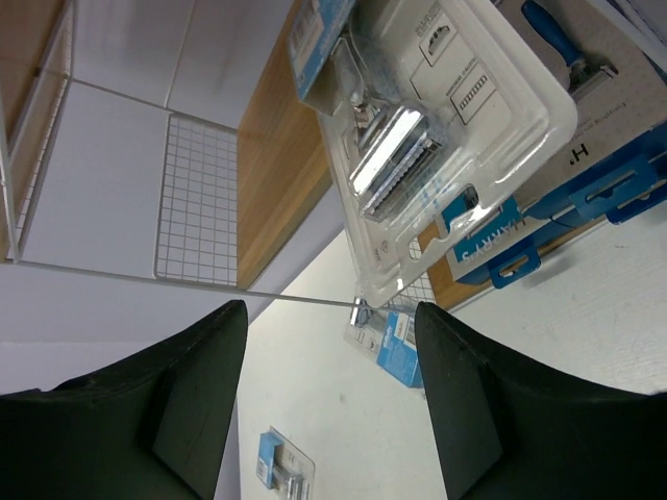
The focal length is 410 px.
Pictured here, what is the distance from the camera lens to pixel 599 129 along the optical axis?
0.873ft

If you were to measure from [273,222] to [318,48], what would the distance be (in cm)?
13.1

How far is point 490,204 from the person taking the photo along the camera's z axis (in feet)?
0.42

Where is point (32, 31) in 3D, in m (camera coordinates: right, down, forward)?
(-0.167, -0.122, 0.228)

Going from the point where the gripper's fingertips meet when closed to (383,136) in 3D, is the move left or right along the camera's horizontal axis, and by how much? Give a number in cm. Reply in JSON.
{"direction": "right", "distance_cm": 2.2}

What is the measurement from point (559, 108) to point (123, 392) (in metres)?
0.12

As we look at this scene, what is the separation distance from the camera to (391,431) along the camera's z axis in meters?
0.52

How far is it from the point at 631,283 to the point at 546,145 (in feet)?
0.88

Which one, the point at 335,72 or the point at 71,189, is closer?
the point at 335,72

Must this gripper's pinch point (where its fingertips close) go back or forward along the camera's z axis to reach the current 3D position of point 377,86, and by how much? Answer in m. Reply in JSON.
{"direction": "forward", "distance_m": 0.026}

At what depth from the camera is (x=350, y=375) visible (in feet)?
2.02

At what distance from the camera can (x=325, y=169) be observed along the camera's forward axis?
23.0cm

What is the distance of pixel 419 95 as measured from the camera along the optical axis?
163 millimetres

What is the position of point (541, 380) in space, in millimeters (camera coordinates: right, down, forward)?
(36, 23, 71)

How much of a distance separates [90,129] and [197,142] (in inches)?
3.74

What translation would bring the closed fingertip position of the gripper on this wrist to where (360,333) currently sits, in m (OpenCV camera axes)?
(0.045, 0.107, 0.457)

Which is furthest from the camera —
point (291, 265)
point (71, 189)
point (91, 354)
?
point (91, 354)

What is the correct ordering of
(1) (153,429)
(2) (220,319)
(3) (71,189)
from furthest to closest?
(3) (71,189), (2) (220,319), (1) (153,429)

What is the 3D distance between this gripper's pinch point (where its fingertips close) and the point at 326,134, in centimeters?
10.7

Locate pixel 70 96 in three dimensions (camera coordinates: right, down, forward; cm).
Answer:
(-23.5, -13.7, 36.6)

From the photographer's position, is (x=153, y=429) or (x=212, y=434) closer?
(x=153, y=429)

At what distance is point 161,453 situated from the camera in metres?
0.08

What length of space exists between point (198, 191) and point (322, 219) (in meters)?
0.30

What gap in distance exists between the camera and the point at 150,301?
834mm

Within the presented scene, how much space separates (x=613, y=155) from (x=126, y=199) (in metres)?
0.36

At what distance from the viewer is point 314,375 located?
2.333 ft

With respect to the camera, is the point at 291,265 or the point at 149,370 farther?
the point at 291,265
